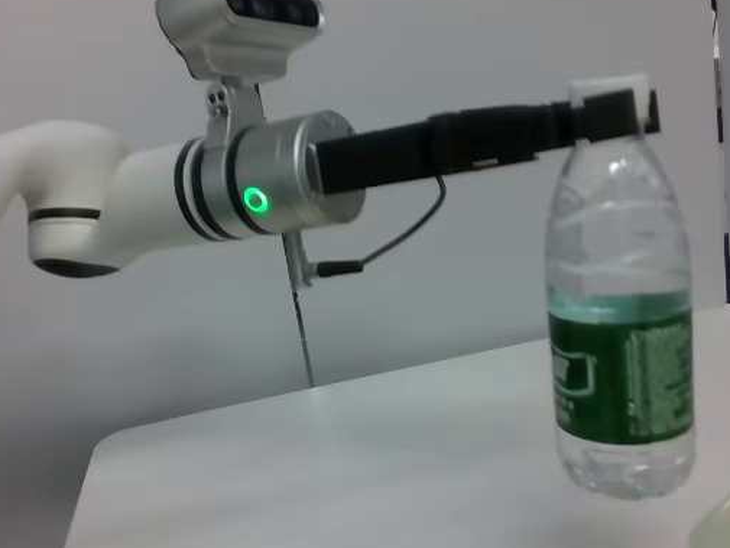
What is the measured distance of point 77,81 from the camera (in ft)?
2.341

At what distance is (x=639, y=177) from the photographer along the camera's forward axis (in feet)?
1.190

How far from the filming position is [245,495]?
24.06 inches

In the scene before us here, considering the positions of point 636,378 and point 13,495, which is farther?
point 13,495

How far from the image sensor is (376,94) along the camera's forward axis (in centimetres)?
75.8

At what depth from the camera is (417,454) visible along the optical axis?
2.068ft

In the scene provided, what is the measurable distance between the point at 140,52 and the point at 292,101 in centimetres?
12.9

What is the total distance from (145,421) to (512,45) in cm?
46.0

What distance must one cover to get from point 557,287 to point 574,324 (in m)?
0.018

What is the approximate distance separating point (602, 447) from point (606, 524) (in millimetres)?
146

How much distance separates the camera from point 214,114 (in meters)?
0.452

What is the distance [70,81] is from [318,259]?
0.254 metres

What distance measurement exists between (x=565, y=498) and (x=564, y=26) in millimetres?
419

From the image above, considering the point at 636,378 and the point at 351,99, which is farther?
the point at 351,99

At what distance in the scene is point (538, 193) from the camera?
80.0 centimetres

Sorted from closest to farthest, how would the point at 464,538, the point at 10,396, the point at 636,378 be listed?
the point at 636,378
the point at 464,538
the point at 10,396

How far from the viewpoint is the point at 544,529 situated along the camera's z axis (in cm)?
51.4

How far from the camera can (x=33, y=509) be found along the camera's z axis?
0.776 metres

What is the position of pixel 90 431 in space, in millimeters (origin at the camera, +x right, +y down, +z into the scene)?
(-239, 137, 766)

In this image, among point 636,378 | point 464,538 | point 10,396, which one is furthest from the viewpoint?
point 10,396

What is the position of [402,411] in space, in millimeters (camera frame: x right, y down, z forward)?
(31, 112, 709)

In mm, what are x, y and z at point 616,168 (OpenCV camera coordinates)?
(104, -43, 363)

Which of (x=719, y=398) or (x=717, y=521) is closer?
(x=717, y=521)
